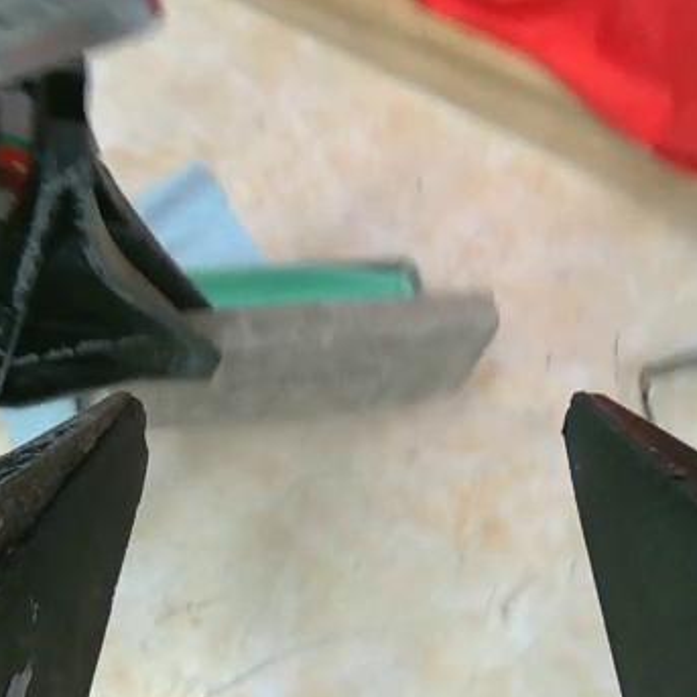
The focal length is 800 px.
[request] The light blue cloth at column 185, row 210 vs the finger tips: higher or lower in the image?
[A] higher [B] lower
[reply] [A] higher
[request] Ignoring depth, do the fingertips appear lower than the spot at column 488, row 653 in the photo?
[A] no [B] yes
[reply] [A] no
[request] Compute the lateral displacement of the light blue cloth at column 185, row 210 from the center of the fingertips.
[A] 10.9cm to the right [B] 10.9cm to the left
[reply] [B] 10.9cm to the left
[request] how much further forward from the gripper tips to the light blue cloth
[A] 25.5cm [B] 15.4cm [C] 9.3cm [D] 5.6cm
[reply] [A] 25.5cm
